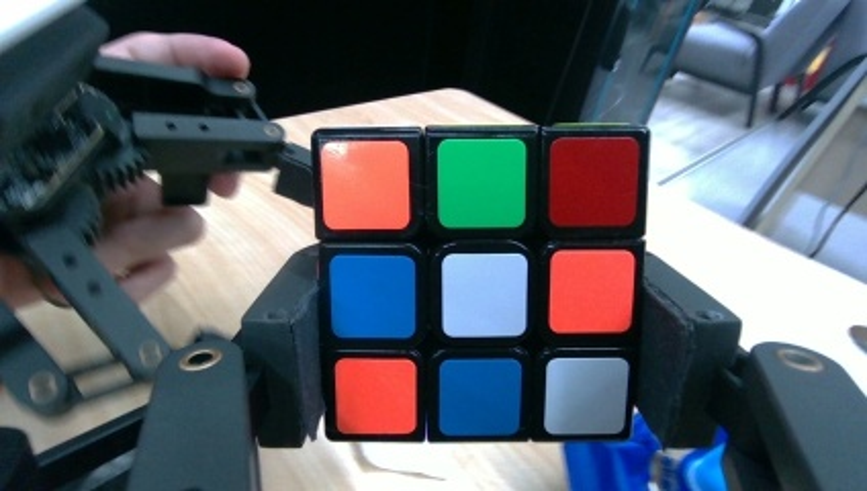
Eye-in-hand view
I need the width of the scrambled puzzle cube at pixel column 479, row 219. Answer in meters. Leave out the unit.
0.056
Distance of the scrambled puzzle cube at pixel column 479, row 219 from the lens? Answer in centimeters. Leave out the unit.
7.8
